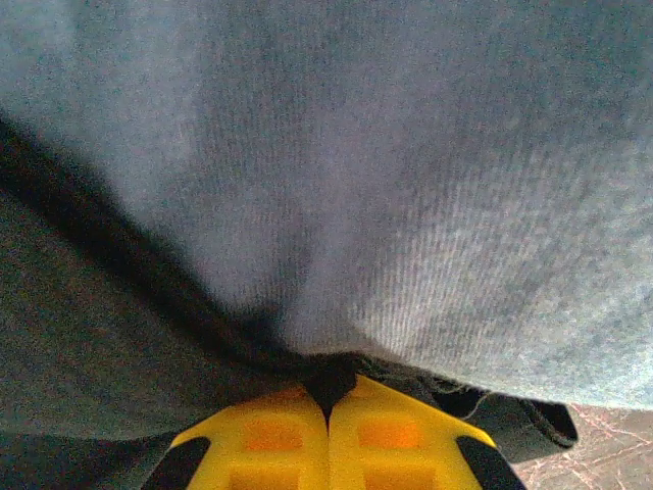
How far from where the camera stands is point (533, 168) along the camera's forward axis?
4.9 centimetres

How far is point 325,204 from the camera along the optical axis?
2.28 inches

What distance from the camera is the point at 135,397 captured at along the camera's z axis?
7.2cm

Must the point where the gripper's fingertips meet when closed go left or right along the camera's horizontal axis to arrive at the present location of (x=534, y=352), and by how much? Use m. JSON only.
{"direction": "right", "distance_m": 0.033}

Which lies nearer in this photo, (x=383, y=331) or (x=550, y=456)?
(x=383, y=331)

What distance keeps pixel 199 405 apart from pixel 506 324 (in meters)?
0.056

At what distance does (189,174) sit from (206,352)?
32mm

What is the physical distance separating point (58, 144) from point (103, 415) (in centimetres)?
5.2

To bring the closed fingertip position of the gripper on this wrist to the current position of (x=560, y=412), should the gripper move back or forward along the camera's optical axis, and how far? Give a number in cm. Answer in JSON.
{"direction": "forward", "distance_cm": 4.1}

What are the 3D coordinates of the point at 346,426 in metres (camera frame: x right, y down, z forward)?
(0.003, 0.031, 0.067)

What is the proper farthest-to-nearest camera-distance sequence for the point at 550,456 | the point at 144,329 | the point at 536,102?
1. the point at 550,456
2. the point at 144,329
3. the point at 536,102

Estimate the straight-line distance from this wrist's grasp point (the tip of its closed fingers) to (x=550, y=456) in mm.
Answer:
123

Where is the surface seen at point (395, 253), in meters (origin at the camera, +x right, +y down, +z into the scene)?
(0.009, 0.002, 0.056)

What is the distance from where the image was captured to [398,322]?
6.2 cm

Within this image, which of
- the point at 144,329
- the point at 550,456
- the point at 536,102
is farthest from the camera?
the point at 550,456

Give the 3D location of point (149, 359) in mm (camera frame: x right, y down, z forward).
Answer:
(-31, 20, 68)

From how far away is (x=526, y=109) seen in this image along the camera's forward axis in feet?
0.153

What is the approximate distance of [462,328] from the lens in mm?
62

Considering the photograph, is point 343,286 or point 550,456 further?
point 550,456

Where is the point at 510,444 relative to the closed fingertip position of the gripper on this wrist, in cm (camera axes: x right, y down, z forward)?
(5.9, 3.2, 3.8)

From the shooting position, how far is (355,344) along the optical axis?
67mm

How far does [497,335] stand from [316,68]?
1.88 inches

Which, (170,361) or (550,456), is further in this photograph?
(550,456)

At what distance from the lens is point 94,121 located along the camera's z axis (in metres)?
0.058

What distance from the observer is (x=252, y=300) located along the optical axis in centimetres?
6.8

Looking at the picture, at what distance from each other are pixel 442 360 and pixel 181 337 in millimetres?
45
